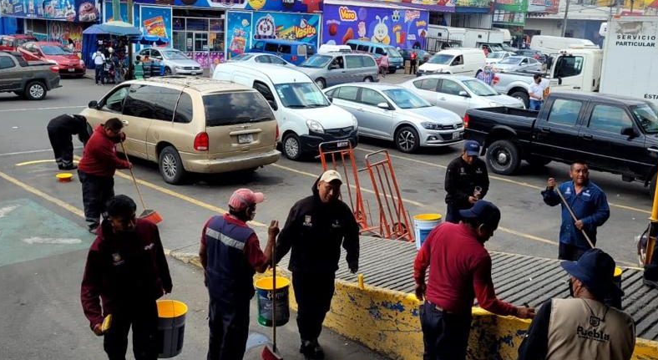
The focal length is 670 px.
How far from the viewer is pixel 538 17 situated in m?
73.4

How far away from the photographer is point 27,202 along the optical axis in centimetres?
1021

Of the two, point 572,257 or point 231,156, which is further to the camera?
point 231,156

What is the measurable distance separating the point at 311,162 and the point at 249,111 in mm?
2837

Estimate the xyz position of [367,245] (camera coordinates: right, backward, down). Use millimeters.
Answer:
(466, -8062, 793)

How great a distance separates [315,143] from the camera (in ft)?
45.8

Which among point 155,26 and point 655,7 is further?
point 655,7

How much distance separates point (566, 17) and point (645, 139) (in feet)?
175

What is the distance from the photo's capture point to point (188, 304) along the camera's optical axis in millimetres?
6813

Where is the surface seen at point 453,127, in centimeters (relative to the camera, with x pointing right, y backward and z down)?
(296, -1582, -125)

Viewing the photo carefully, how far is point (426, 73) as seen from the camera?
1241 inches

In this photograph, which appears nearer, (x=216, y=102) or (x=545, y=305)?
(x=545, y=305)

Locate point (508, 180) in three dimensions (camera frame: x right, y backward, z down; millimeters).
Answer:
(3597, -13406, 14)

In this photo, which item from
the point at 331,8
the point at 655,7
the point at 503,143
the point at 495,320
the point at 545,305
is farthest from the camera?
the point at 655,7

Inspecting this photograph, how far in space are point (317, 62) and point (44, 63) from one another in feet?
33.6

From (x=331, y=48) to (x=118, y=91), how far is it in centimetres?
2446

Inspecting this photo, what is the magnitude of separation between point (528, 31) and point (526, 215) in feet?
224

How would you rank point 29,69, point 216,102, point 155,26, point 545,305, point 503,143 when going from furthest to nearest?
point 155,26 → point 29,69 → point 503,143 → point 216,102 → point 545,305

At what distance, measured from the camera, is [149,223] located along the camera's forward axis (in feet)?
15.7

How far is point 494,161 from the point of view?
13922mm

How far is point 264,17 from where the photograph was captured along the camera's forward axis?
129 feet

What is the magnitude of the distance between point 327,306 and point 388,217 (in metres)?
5.12

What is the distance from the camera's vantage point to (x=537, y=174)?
550 inches
